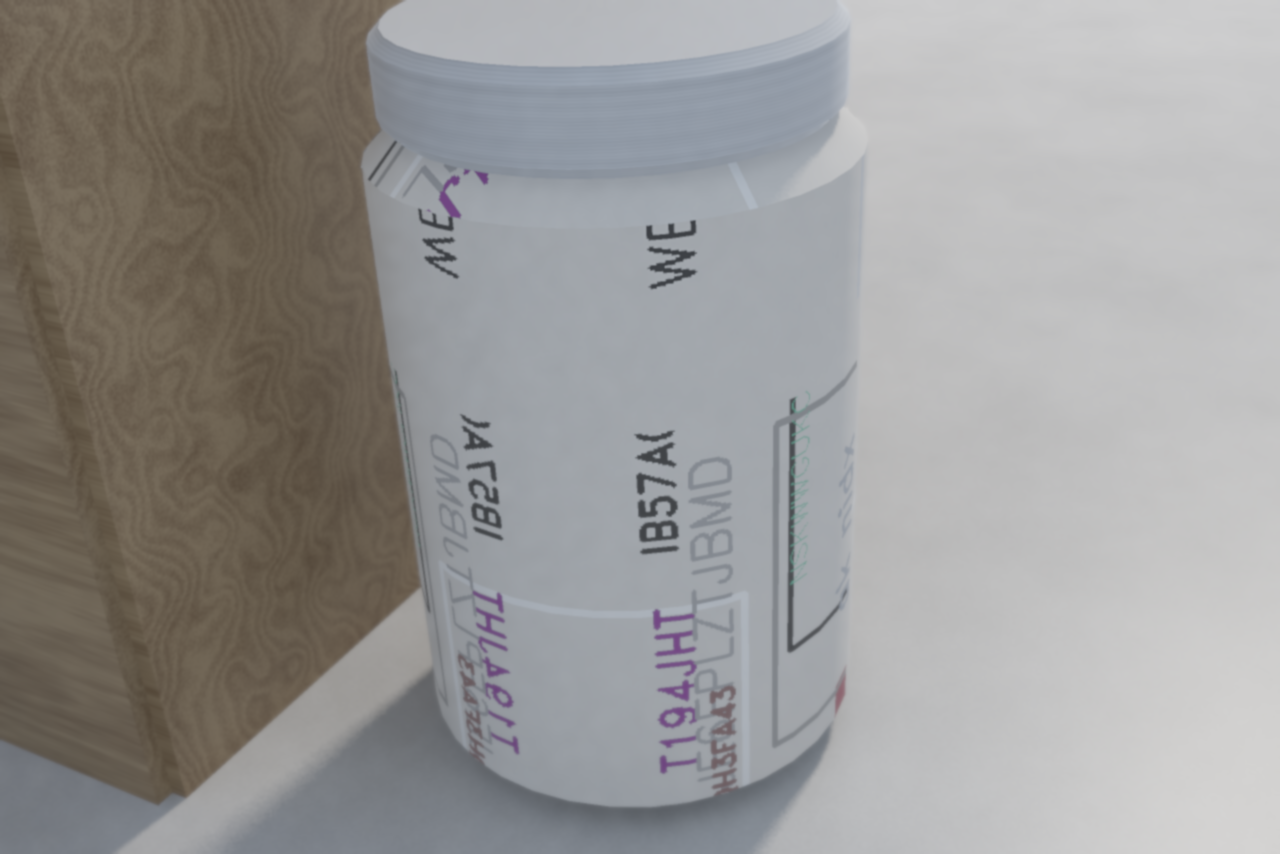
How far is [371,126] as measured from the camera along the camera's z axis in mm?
257

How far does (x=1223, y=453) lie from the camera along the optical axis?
337mm

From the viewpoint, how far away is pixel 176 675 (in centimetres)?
23.9

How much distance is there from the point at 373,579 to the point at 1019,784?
131 millimetres

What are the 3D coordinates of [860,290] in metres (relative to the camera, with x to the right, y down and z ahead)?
(0.034, -0.021, 0.219)

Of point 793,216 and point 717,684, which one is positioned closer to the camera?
point 793,216

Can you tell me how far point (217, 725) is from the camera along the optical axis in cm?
25.1

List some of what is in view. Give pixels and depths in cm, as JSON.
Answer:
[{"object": "jar", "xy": [625, 376], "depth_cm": 19.5}]

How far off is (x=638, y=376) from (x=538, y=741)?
0.233ft

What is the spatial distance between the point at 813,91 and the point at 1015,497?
0.16m

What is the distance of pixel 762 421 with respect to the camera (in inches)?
8.05

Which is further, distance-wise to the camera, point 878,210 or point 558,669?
point 878,210

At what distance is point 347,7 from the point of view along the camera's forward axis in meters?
0.24

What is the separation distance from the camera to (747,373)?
7.86 inches

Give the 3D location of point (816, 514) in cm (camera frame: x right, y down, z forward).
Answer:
(2.8, 1.4, 22.2)

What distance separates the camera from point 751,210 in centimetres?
18.8

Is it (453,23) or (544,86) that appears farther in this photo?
(453,23)

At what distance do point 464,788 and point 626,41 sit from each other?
13.2cm
